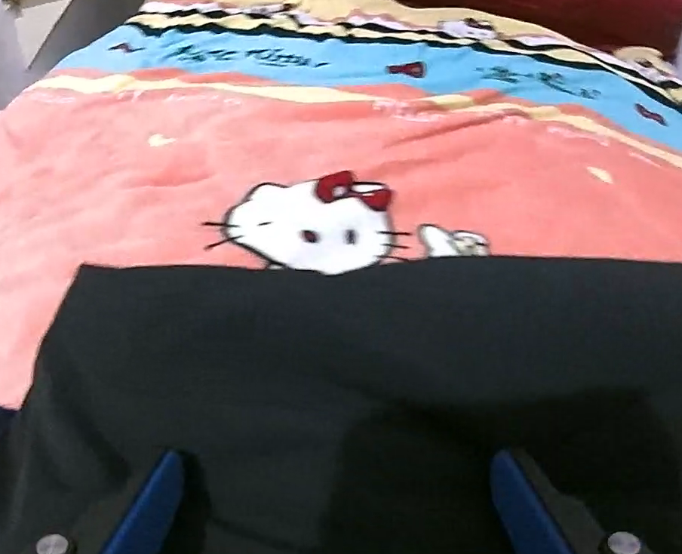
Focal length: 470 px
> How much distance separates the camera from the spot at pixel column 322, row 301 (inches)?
Its depth is about 5.3 inches.
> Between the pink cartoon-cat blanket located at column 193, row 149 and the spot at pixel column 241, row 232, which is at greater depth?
the pink cartoon-cat blanket located at column 193, row 149
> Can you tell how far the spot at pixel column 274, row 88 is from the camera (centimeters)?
Depth: 61.3 centimeters.
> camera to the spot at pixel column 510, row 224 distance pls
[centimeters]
Approximately 41.5 centimeters.
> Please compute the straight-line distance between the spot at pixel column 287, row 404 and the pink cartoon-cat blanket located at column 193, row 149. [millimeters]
The distance is about 403 millimeters.
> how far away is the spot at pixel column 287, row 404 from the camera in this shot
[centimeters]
I'd estimate 12.1 centimeters.
